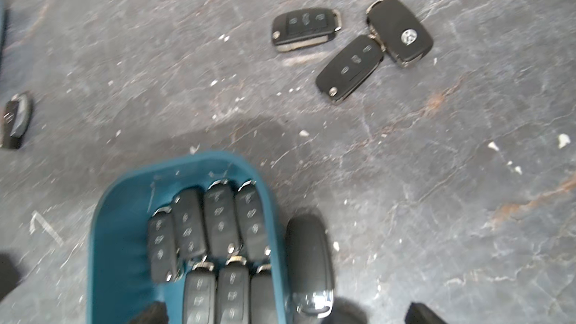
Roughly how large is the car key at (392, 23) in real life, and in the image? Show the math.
Physical size ~ 6.8 cm
Endpoints: (375, 2), (420, 58)
Size in pixels = sqrt((420 - 375)**2 + (58 - 2)**2) = 72 px
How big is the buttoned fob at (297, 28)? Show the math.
Physical size ~ 7.0 cm
Endpoints: (271, 35), (340, 19)
Size in pixels = sqrt((340 - 271)**2 + (35 - 19)**2) = 71 px
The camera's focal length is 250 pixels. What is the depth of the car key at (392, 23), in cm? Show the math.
Distance from the camera = focal length * physical size / size in pixels = 250 * 6.8 / 72 = 23.6 cm
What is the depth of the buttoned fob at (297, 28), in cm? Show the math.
Distance from the camera = focal length * physical size / size in pixels = 250 * 7.0 / 71 = 24.6 cm
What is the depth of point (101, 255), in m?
0.215
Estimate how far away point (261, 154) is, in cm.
25.6
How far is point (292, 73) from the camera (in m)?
0.261
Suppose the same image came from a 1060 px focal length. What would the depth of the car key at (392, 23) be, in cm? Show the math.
Distance from the camera = focal length * physical size / size in pixels = 1060 * 6.8 / 72 = 100.1 cm
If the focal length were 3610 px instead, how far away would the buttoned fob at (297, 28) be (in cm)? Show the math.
Distance from the camera = focal length * physical size / size in pixels = 3610 * 7.0 / 71 = 355.9 cm
